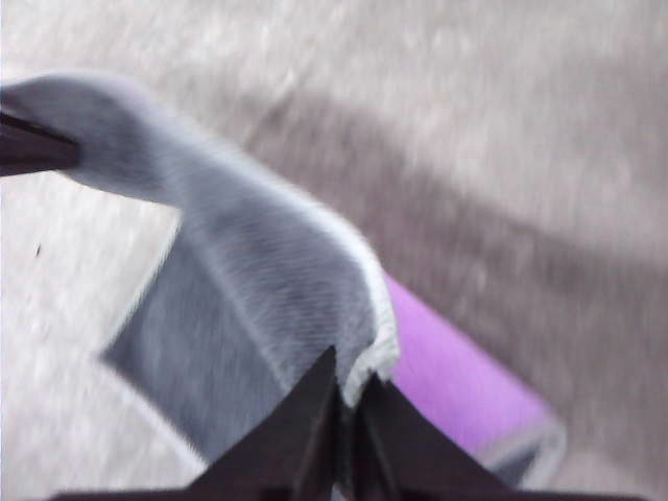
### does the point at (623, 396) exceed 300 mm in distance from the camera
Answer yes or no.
no

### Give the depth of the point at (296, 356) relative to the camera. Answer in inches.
Approximately 6.3 in.

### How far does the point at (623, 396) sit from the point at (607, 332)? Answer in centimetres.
approx 2.1 cm

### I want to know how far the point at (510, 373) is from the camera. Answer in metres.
Close to 0.176 m.

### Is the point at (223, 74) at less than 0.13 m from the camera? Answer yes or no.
no

